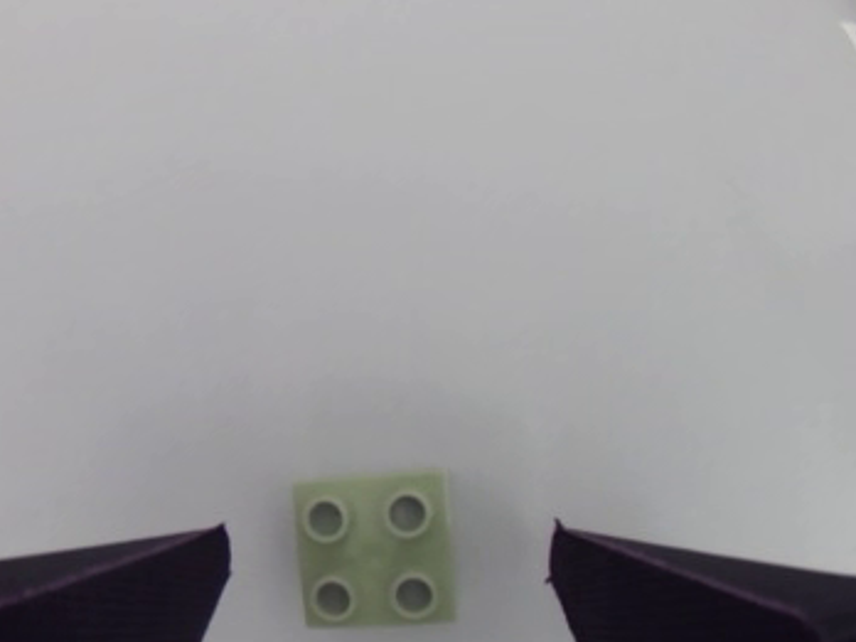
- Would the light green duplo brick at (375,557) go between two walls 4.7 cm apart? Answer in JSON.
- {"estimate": true}
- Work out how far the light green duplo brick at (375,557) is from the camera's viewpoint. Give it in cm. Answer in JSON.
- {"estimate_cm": 10.4}
